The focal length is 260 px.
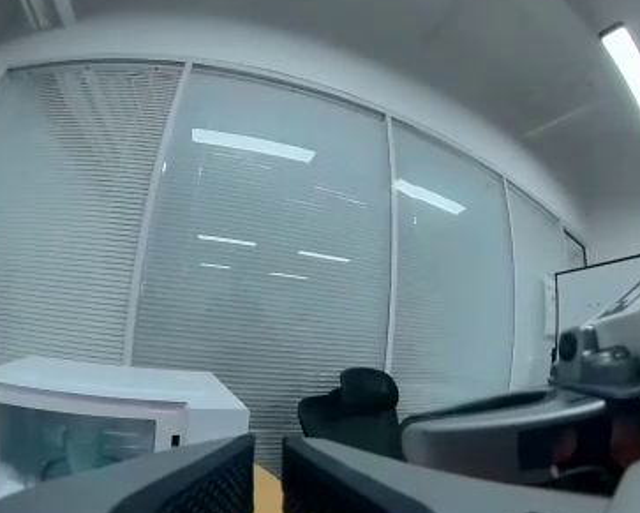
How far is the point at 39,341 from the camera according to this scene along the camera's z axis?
0.601 metres

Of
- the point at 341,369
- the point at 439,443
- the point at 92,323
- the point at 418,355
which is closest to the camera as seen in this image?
the point at 439,443

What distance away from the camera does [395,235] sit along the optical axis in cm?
133.7

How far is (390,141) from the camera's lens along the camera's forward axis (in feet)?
4.910

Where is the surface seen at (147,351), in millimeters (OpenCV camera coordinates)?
(-610, 326, 772)

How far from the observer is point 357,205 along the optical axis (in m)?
1.290

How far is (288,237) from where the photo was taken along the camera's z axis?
1.107m

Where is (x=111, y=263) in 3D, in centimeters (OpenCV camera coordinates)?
(-75.2, -0.3, 79.5)

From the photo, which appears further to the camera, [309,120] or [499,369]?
[499,369]

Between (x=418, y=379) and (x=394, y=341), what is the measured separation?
25.7 cm

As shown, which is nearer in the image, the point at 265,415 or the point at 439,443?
the point at 439,443

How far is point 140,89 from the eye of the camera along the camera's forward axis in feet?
3.300

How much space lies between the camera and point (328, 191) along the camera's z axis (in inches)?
49.01

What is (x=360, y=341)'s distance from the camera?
112.9 centimetres

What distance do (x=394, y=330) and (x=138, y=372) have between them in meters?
1.068

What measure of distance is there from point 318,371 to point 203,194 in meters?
0.856

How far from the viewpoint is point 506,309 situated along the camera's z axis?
1.653 metres

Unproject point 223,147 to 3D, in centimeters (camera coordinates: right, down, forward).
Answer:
(-39.9, -48.7, 109.3)

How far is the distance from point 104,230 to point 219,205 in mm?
460

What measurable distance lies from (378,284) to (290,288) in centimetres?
42.5

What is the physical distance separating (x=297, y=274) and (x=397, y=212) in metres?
0.644

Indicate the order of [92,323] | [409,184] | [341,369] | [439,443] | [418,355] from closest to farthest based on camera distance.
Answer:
1. [439,443]
2. [92,323]
3. [341,369]
4. [418,355]
5. [409,184]

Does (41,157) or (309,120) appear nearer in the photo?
(41,157)
